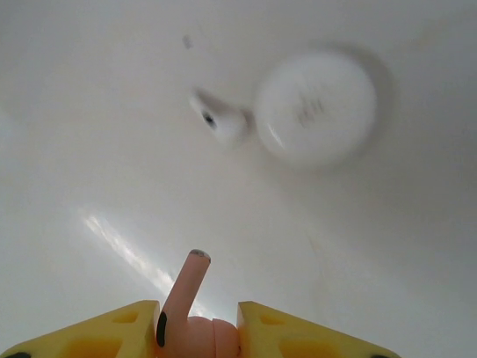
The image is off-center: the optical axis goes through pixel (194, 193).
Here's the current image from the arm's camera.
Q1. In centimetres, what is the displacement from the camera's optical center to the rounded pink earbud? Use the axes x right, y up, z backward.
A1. (0.1, -3.5, -8.0)

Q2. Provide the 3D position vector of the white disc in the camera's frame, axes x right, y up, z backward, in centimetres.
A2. (5.0, 3.7, -13.9)

